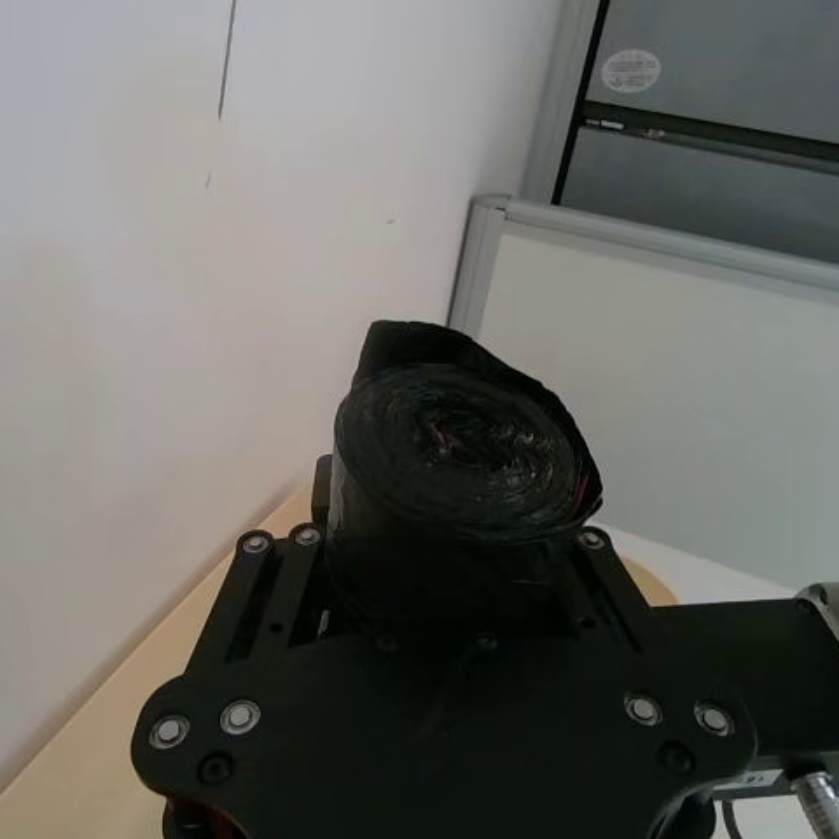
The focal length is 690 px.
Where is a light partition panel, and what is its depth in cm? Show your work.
Position in the image: (715, 420)
Opposite edges: (683, 549), (744, 247)
Apparent span = sqrt((744 - 683)^2 + (549 - 247)^2) = 308 px
Physical span ≈ 33.7 cm
Depth = focal length * physical span / apparent span = 690 * 33.7 / 308 = 75.5 cm
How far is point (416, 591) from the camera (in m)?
0.131
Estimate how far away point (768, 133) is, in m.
0.974
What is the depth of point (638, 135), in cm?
102.2
